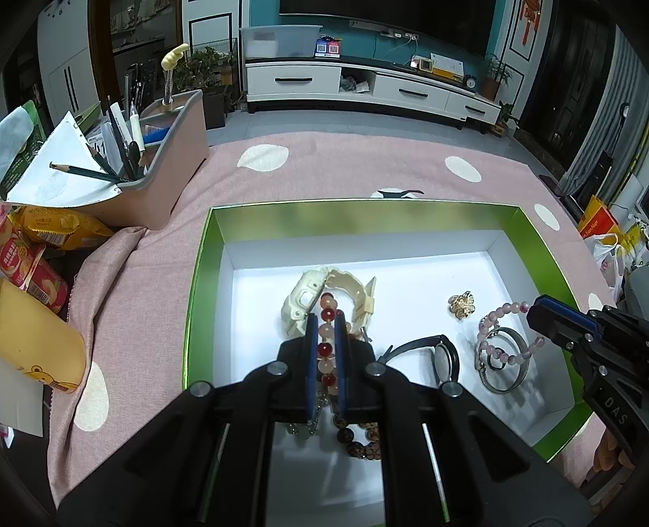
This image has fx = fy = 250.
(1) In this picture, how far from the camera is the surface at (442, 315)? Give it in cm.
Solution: 19 cm.
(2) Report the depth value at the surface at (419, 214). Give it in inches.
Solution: 7 in.
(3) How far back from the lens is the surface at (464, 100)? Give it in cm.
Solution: 143 cm.
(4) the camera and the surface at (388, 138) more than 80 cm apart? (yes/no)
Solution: No.
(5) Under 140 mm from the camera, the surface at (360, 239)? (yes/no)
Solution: No.
